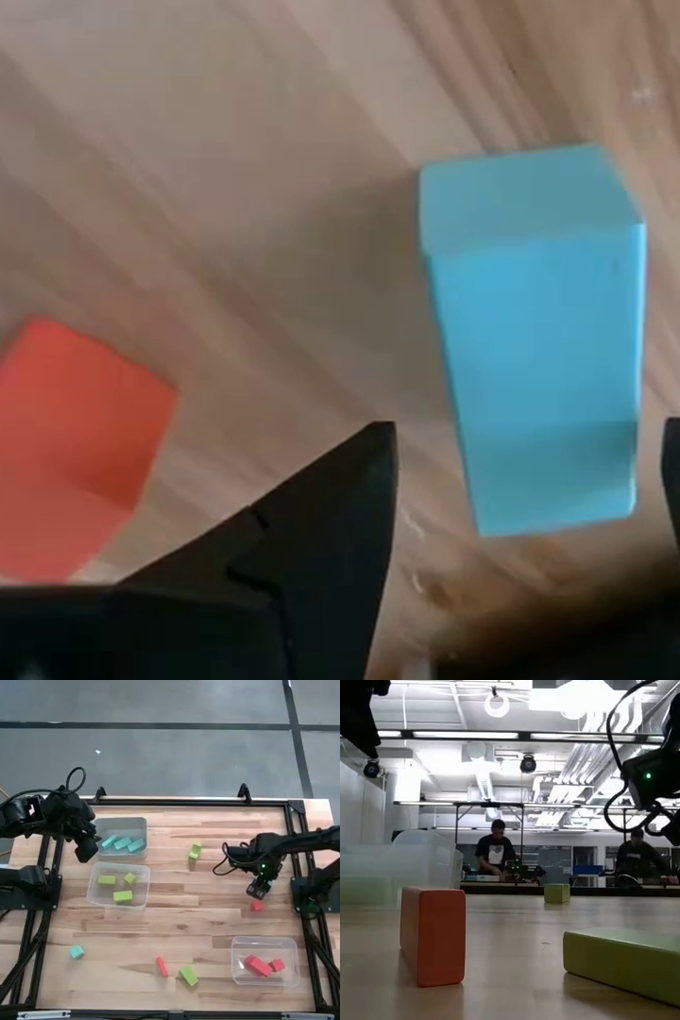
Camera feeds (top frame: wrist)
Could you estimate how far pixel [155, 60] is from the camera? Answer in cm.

10.4 centimeters

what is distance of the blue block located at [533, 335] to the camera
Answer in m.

0.094 meters

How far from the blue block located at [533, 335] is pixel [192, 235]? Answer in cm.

6.2 centimeters

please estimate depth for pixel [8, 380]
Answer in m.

0.120 meters

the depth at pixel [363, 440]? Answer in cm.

9.8 centimeters

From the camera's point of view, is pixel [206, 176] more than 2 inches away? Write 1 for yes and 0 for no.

1

